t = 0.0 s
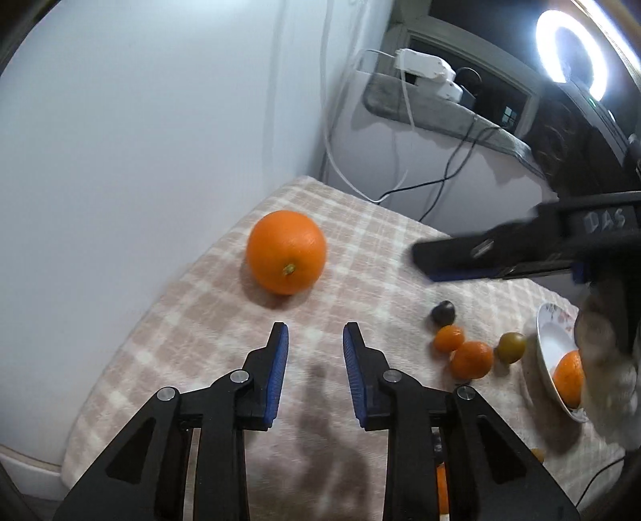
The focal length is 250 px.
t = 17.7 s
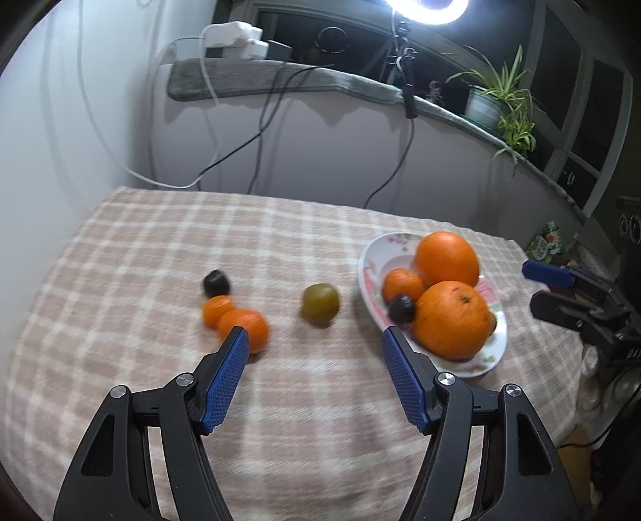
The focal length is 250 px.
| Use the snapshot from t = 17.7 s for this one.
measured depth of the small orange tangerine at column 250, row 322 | 0.160m |
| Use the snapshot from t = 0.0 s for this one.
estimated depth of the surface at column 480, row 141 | 0.345m |
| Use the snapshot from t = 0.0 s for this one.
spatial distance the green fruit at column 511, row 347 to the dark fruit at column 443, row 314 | 0.086m |
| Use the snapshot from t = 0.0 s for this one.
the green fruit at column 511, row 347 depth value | 0.176m |
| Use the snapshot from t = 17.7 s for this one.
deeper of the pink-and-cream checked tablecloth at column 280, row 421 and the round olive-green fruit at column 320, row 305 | the round olive-green fruit |
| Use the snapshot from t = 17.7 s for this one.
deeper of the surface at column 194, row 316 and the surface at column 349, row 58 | the surface at column 349, row 58 |
